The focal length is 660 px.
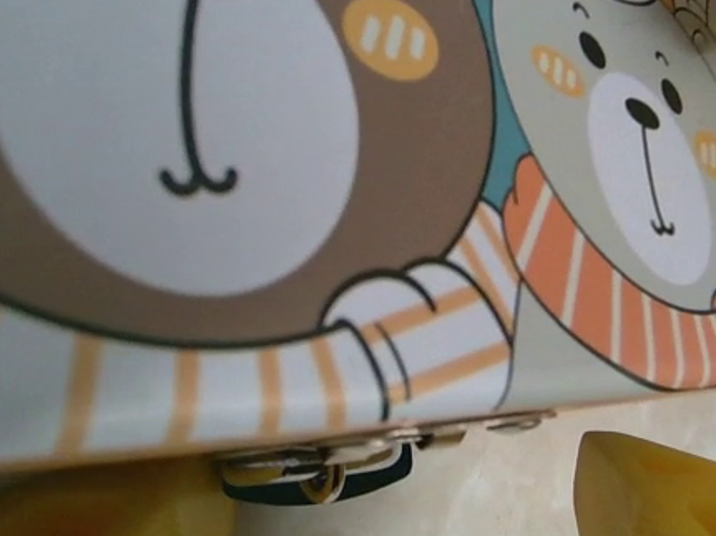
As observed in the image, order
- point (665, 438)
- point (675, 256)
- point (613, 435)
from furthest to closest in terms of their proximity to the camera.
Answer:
point (665, 438) → point (613, 435) → point (675, 256)

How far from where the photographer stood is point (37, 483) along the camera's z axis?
0.254 ft

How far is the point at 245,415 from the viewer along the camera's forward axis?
33 mm

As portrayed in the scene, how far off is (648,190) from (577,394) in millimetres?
25

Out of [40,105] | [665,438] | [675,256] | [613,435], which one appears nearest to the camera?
[40,105]

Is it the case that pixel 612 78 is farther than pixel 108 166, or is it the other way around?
pixel 612 78

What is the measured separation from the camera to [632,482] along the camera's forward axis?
7.4 cm

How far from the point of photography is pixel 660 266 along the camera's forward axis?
0.059 metres

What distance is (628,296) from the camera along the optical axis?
0.056 m

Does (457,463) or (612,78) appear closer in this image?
(612,78)

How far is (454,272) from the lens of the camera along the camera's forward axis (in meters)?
0.043

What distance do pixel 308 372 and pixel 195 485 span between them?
0.052 metres

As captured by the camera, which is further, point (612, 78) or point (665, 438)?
point (665, 438)

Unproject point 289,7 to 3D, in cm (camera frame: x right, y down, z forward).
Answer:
(-0.5, -1.8, 4.3)

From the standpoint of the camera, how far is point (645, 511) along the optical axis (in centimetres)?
6.9

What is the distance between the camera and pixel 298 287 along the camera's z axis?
0.118 ft

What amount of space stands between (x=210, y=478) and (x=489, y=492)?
0.069 m

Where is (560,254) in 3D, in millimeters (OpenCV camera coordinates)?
(16, -1, 51)

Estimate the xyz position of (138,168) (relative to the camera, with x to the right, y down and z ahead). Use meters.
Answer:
(-0.011, -0.005, 0.033)

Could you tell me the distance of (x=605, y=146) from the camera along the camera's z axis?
2.36 inches

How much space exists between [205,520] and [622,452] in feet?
0.174

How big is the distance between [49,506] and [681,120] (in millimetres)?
82
